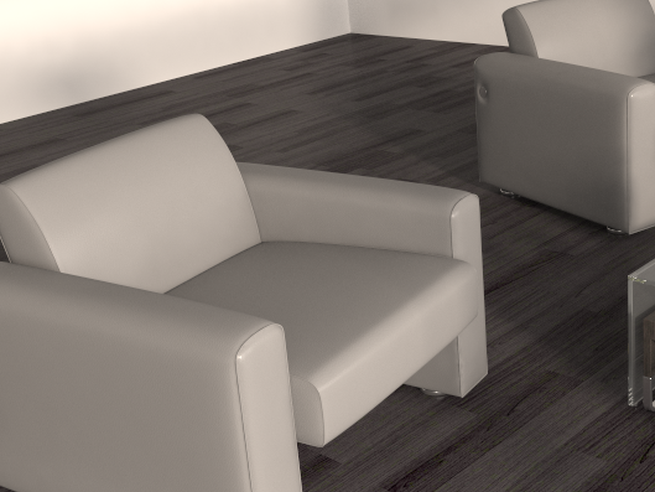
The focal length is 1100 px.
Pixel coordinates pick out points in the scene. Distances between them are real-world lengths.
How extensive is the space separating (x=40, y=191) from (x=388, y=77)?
4.18m

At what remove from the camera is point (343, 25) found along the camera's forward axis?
7878 mm

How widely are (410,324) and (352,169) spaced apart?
248cm

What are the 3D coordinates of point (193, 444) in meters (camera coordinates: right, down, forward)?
(-0.25, 0.37, 2.08)

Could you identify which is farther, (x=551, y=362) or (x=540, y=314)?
(x=540, y=314)

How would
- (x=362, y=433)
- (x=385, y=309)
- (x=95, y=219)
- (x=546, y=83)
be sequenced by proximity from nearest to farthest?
(x=385, y=309)
(x=95, y=219)
(x=362, y=433)
(x=546, y=83)

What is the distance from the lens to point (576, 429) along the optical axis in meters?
2.59

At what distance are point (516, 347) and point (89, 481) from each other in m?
1.24

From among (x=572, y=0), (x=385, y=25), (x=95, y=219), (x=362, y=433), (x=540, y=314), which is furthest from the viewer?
(x=385, y=25)

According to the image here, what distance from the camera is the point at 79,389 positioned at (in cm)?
223

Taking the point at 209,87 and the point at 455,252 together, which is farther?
the point at 209,87

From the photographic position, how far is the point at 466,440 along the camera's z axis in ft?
8.51

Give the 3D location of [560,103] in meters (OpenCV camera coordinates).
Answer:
(0.80, -0.49, 3.74)

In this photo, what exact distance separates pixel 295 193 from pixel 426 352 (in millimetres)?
635

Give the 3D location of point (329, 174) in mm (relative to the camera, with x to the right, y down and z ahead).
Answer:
(7, -186, 2830)

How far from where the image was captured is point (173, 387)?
2.06 meters

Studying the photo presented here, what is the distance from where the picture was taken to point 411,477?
2473 millimetres

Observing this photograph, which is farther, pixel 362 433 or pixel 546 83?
pixel 546 83

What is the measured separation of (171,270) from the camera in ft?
8.67

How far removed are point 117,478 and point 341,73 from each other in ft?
15.2

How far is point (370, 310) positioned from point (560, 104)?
5.60 feet

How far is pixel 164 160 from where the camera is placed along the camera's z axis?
269 cm

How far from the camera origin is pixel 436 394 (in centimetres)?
280
